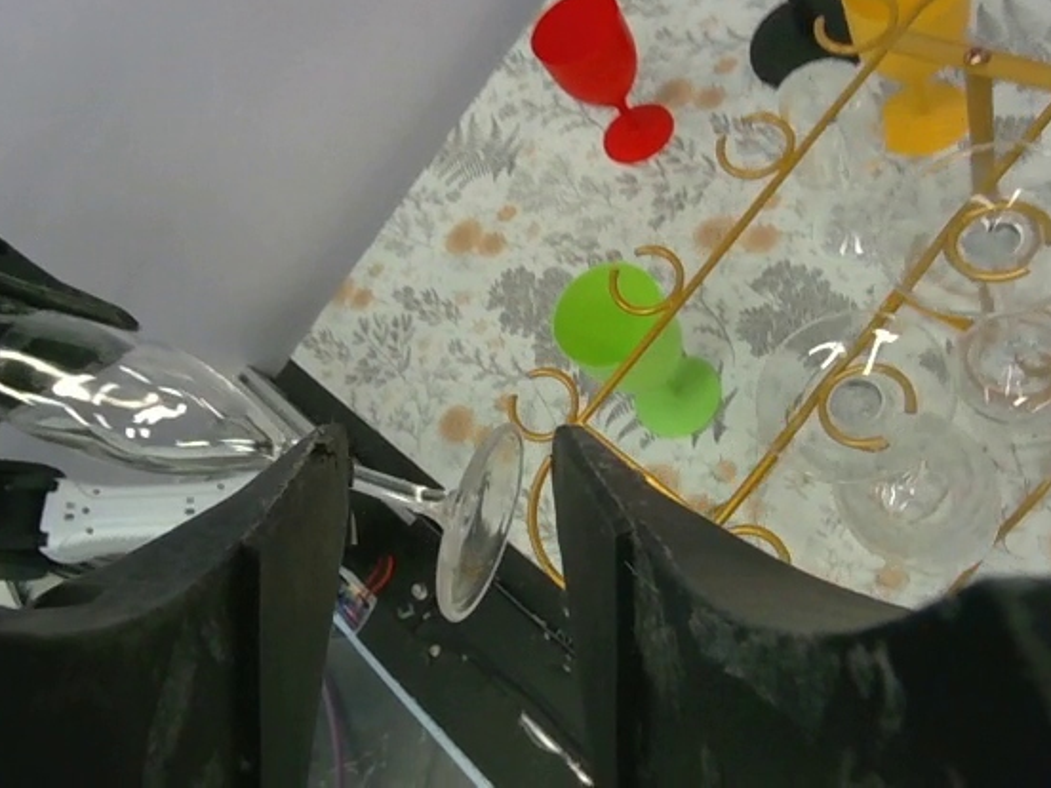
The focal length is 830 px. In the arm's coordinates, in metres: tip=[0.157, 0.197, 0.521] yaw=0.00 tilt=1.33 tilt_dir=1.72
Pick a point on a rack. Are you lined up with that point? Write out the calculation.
Rack: pixel (987, 65)
Spot straight below the gripper: (846, 630)
Gap right in the image ~ 0.129 m
Gap up in the image ~ 0.196 m
Image right, in the arm's axes = (cos(yaw), sin(yaw)) = (cos(0.00), sin(0.00)) = (1.000, 0.000)
Image up, in the arm's axes = (-sin(yaw), cos(yaw)) = (0.000, 1.000)
Move = gap right * image right + gap up * image up = 0.129 * (1.000, 0.000) + 0.196 * (0.000, 1.000) = (0.129, 0.196) m
Goal = tip + move = (0.157, 0.197) + (0.129, 0.196) = (0.286, 0.393) m
Length of the move = sqrt(0.129**2 + 0.196**2) = 0.235 m
Lined up (within 0.02 m)? 0.235 >= 0.02, so no
